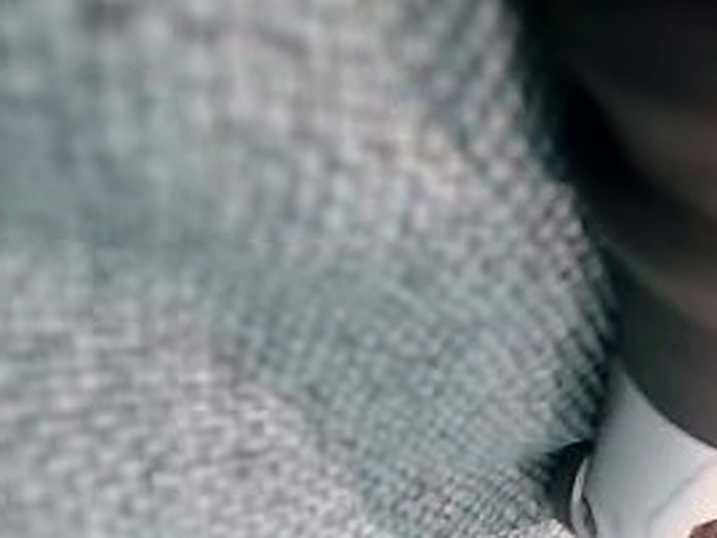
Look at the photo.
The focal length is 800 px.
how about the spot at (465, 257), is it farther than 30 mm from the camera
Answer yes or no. yes
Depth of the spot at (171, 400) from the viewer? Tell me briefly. I'd say 72 mm.
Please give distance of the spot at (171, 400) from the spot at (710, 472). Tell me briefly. I get 52 mm.
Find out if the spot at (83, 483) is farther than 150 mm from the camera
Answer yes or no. no
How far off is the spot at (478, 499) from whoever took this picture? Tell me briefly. It's 89 mm away.
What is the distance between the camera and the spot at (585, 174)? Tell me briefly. The camera is 76 mm from the spot at (585, 174).
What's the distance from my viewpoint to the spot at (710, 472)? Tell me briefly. I'd estimate 76 mm.
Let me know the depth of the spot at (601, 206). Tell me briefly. 76 mm.
